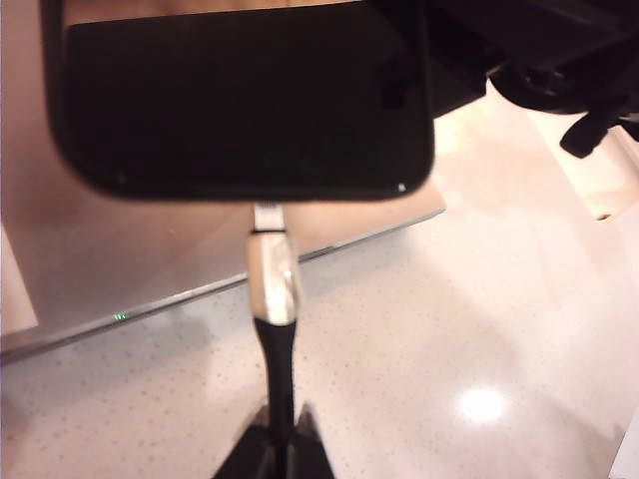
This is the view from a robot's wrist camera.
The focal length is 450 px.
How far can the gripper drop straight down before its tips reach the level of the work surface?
To bring its tips level with the work surface, the hand must descend 0.075 m.
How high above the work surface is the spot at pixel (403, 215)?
Measured up from the work surface, the spot at pixel (403, 215) is at 0.022 m.
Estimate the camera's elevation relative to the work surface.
The lens's height over the work surface is 0.162 m.
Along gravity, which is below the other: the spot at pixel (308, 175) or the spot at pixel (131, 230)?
The one that's lower is the spot at pixel (131, 230).
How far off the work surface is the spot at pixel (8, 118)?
Measured up from the work surface, the spot at pixel (8, 118) is at 0.022 m.
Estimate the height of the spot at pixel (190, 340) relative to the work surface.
The spot at pixel (190, 340) is 0.000 m above the work surface.
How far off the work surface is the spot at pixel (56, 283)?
Measured up from the work surface, the spot at pixel (56, 283) is at 0.021 m.
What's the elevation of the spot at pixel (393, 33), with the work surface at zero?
Relative to the work surface, the height of the spot at pixel (393, 33) is 0.121 m.
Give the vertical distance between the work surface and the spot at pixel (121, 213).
The spot at pixel (121, 213) is 0.022 m above the work surface.
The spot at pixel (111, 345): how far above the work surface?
The spot at pixel (111, 345) is 0.000 m above the work surface.
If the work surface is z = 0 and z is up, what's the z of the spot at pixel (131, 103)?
Measured up from the work surface, the spot at pixel (131, 103) is at 0.103 m.
